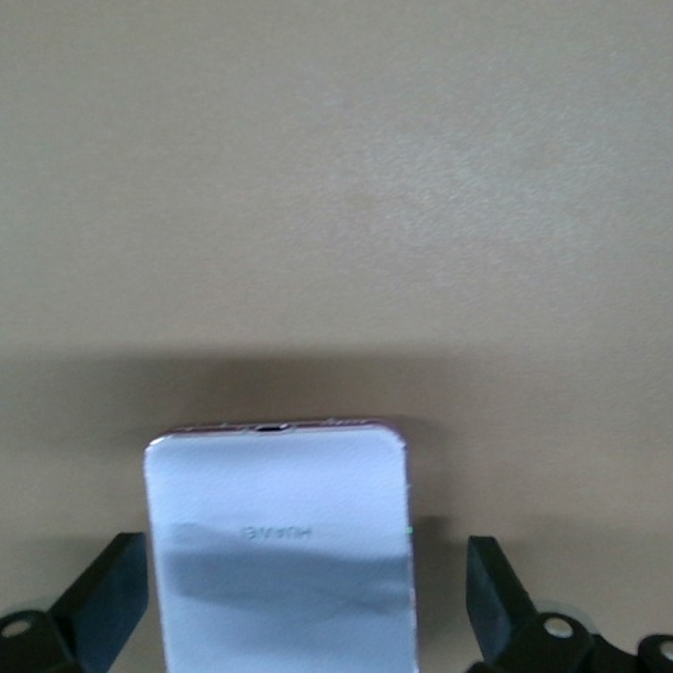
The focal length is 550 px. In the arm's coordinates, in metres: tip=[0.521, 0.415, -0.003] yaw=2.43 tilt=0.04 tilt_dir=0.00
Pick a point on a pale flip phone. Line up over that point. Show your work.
Pale flip phone: pixel (281, 547)
Spot straight below the gripper: (308, 548)
Gap right in the picture ≈ -0.005 m
Gap up in the picture ≈ 0.013 m
Picture right, in the arm's axes = (cos(yaw), sin(yaw)) = (cos(2.43), sin(2.43)) = (-0.757, 0.653)
Picture up, in the arm's axes = (-sin(yaw), cos(yaw)) = (-0.653, -0.757)
Move = gap right × picture right + gap up × picture up = -0.005 × (-0.757, 0.653) + 0.013 × (-0.653, -0.757) = (-0.005, -0.013) m
New position = tip + move = (0.521, 0.415) + (-0.005, -0.013) = (0.516, 0.402) m
Length of the move = √((-0.005)² + (-0.013)²) = 0.014 m
Already lined up (within 0.02 m)? 0.014 < 0.02, so yes
